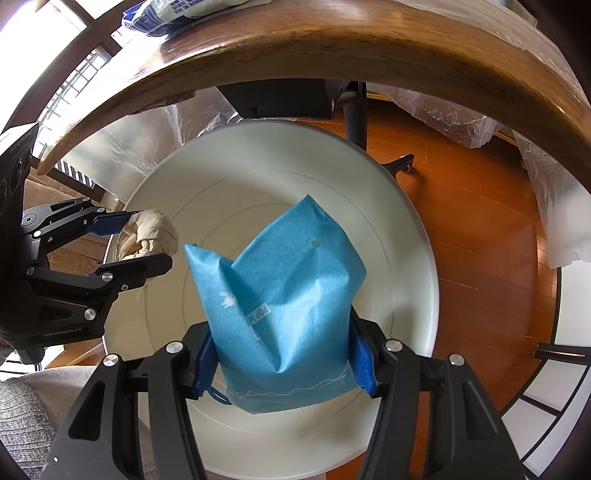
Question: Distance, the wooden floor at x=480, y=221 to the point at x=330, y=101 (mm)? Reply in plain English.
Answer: The actual distance between the wooden floor at x=480, y=221 and the point at x=330, y=101 is close to 966 mm.

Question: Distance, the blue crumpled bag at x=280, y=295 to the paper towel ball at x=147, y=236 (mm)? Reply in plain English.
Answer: The actual distance between the blue crumpled bag at x=280, y=295 and the paper towel ball at x=147, y=236 is close to 110 mm.

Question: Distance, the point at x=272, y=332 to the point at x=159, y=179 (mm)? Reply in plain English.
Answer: The actual distance between the point at x=272, y=332 and the point at x=159, y=179 is close to 195 mm.

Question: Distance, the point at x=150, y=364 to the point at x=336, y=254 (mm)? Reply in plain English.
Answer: The actual distance between the point at x=150, y=364 and the point at x=336, y=254 is close to 78 mm.

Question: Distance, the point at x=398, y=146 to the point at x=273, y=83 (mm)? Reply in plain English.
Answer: The actual distance between the point at x=398, y=146 and the point at x=273, y=83 is close to 994 mm.

